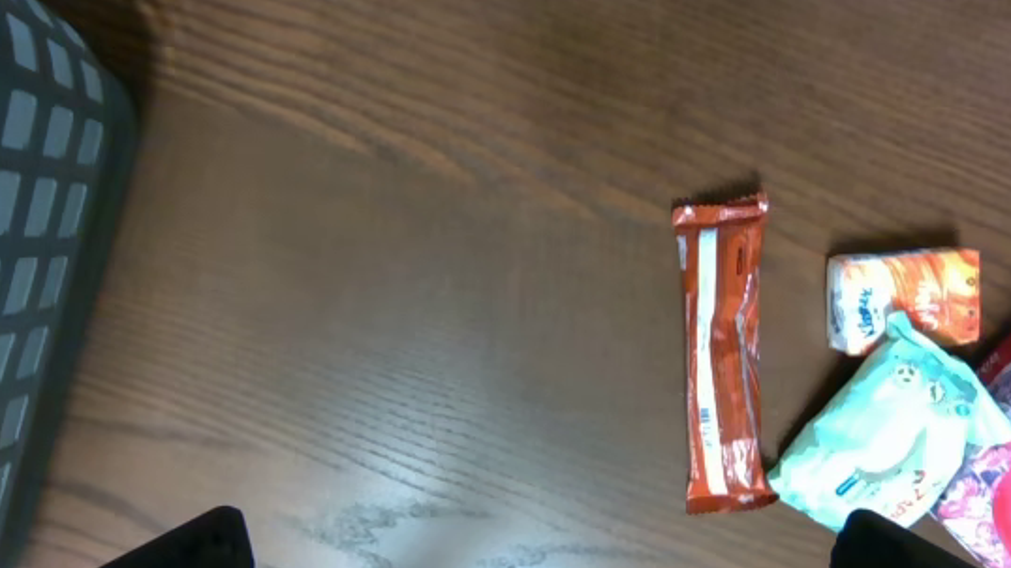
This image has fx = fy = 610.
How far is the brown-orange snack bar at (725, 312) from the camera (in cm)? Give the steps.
Actual size ≈ 17.6 cm
Opposite edges: (720, 206), (736, 508)
Apparent size = √((736 − 720)² + (508 − 206)²) = 302 px
Distance = focal length × actual size ÷ apparent size = 610 × 17.6 ÷ 302 = 35.5 cm
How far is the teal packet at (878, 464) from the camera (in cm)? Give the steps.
Actual size ≈ 11.3 cm
Opposite edges: (829, 525), (961, 364)
Apparent size = √((961 − 829)² + (525 − 364)²) = 208 px
Distance = focal length × actual size ÷ apparent size = 610 × 11.3 ÷ 208 = 33.1 cm
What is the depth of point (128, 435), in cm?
35.6
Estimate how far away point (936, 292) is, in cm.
32.6
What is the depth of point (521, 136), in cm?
34.6
